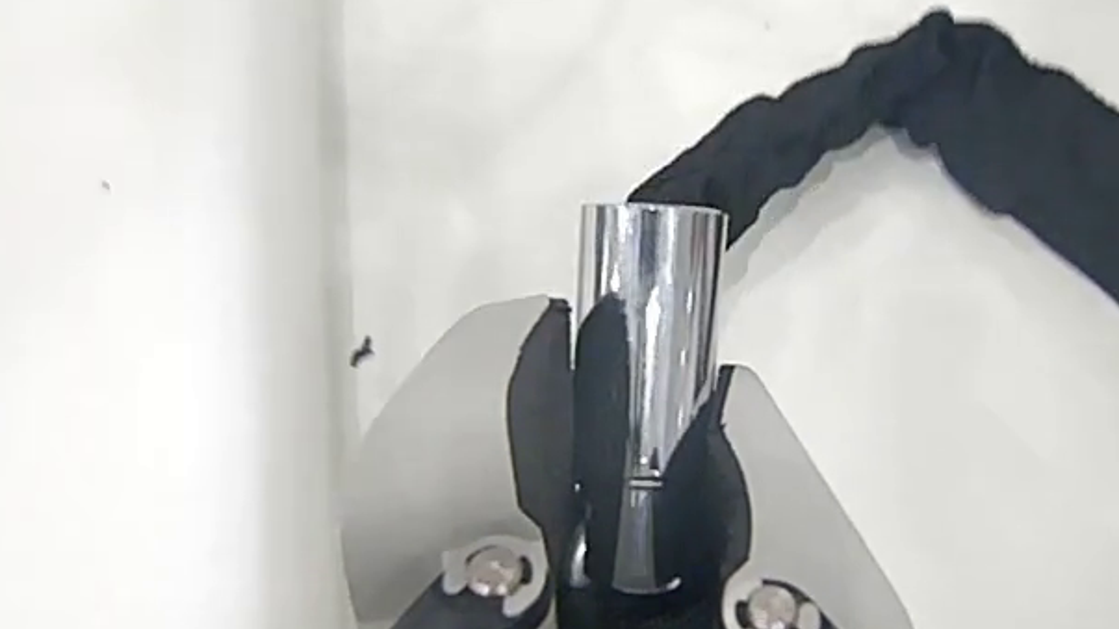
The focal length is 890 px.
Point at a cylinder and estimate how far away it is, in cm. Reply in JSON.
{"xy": [652, 260], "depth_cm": 11.7}
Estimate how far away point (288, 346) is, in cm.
16.7
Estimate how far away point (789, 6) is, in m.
0.236
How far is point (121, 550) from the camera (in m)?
0.146
